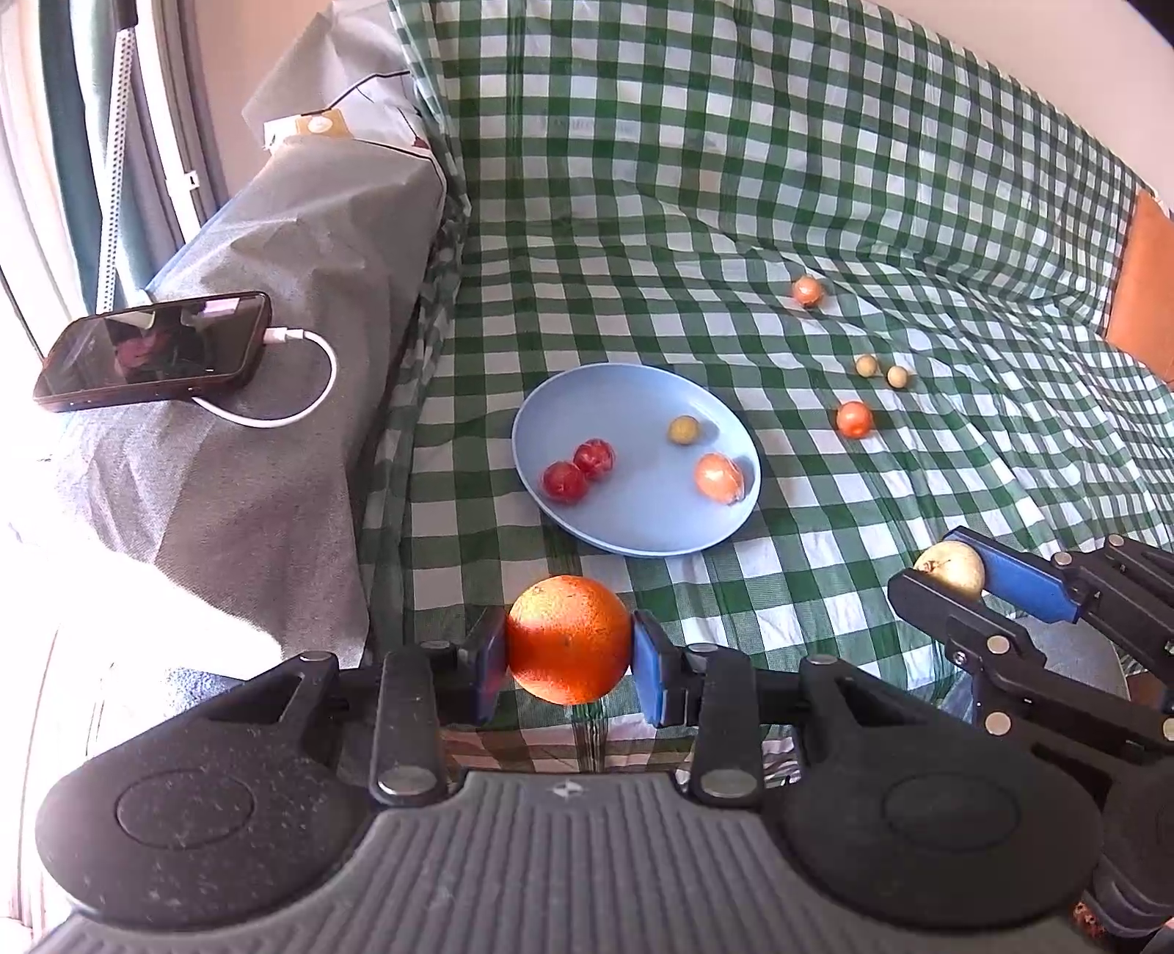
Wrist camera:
Fingers open to 30 cm. Is the blue plate at (650,508) narrow enough for them? yes
In terms of distance from the camera, is the green-and-white checked cloth at (650,164) closer or farther than the plastic-wrapped orange fruit at (719,478)? farther
To head to the blue plate at (650,508), should the green-and-white checked cloth at (650,164) move down or up in the image? down
For the phone, the stationary target, which direction must the plastic-wrapped orange fruit at (719,478) be moved horizontally in the image? left
